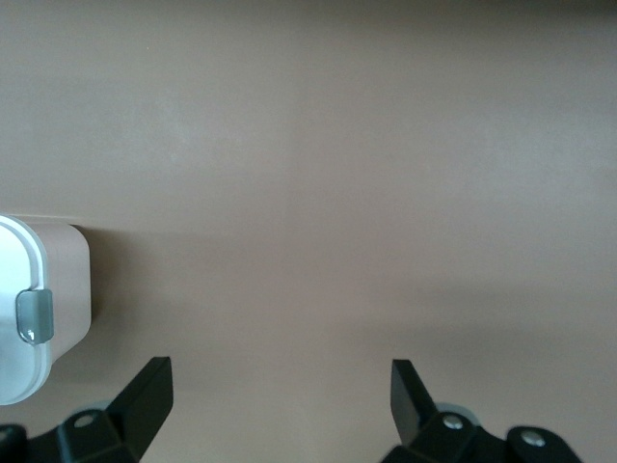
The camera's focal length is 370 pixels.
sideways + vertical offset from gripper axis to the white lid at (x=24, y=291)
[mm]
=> 312 mm to the left; 37 mm down
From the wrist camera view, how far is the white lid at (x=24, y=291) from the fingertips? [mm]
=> 406 mm
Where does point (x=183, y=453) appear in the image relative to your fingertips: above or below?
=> below
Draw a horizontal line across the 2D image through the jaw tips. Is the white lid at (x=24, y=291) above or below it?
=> above
